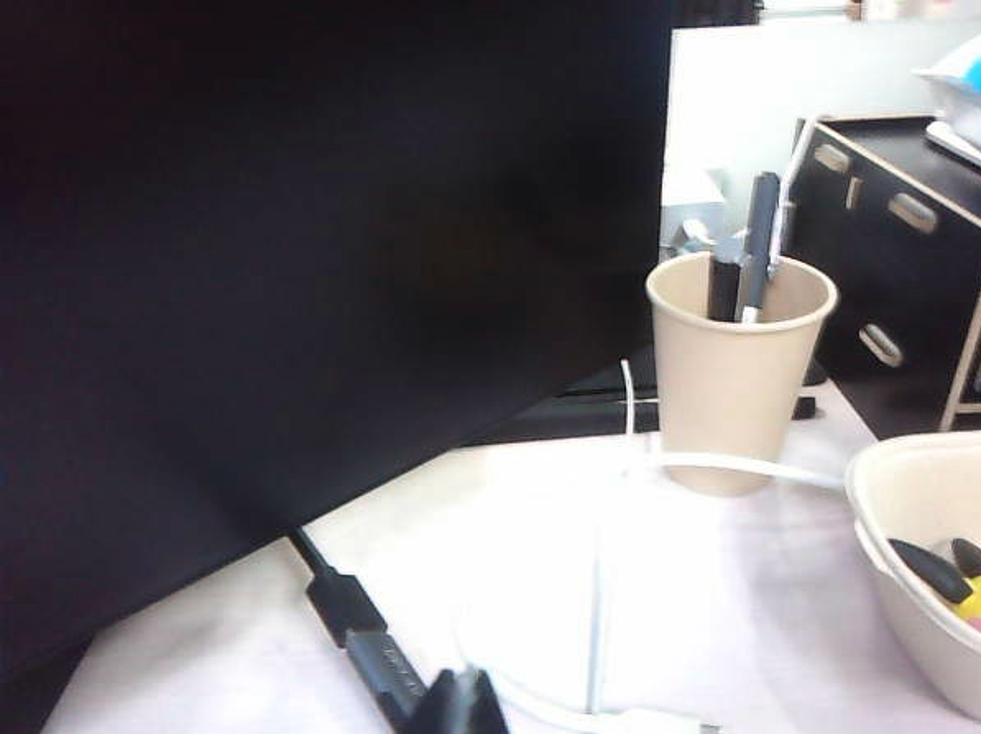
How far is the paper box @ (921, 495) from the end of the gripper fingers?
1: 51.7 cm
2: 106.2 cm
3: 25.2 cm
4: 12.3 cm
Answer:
3: 25.2 cm
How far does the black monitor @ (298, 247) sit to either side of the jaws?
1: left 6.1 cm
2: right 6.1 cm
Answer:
1: left 6.1 cm
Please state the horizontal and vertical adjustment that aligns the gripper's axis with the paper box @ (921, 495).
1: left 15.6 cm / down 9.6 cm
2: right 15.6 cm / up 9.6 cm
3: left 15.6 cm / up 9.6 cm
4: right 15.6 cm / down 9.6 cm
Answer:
4: right 15.6 cm / down 9.6 cm
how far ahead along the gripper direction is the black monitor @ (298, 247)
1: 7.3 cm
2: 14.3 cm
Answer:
2: 14.3 cm
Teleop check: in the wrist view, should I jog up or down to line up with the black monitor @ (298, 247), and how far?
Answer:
Up 1.3 cm.
